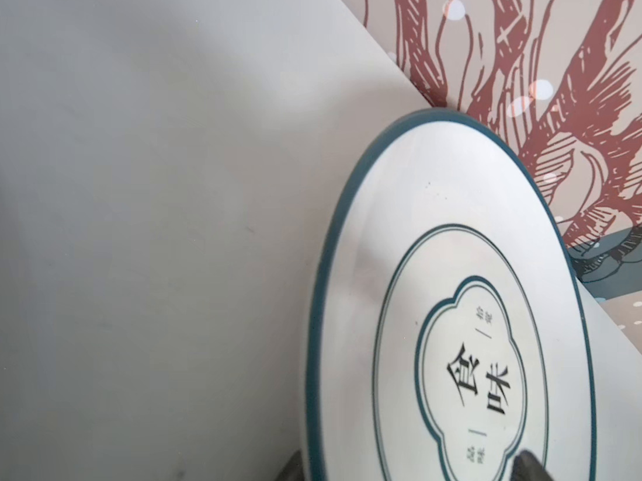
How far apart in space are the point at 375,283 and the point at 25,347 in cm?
7.8

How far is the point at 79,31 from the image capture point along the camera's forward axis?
0.093 meters

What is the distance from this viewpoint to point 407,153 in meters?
0.129

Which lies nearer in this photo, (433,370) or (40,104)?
(40,104)

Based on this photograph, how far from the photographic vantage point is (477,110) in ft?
0.602

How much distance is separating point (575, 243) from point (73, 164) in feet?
0.894

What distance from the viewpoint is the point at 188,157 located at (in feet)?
0.330

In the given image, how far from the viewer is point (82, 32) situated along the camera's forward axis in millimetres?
94

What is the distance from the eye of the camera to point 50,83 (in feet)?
0.291

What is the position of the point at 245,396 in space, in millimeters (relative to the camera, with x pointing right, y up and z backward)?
(-16, -34, -97)

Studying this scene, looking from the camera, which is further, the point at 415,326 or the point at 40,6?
the point at 415,326

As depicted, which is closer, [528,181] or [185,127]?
[185,127]

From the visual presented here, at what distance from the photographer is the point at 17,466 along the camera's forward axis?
0.244 feet

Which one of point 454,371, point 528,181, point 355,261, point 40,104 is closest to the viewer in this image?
point 40,104

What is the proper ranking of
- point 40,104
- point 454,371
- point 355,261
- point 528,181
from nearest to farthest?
point 40,104, point 355,261, point 454,371, point 528,181

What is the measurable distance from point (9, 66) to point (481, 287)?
149mm

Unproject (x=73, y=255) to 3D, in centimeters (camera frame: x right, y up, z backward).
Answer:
(-4.4, -0.3, -8.5)

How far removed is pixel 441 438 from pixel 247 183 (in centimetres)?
9.7

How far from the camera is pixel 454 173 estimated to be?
149 millimetres

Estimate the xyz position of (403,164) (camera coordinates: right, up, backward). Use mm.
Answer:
(28, 24, -129)

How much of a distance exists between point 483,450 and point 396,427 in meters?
0.050

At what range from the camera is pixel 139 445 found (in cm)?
8.4

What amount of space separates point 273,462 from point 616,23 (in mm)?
184
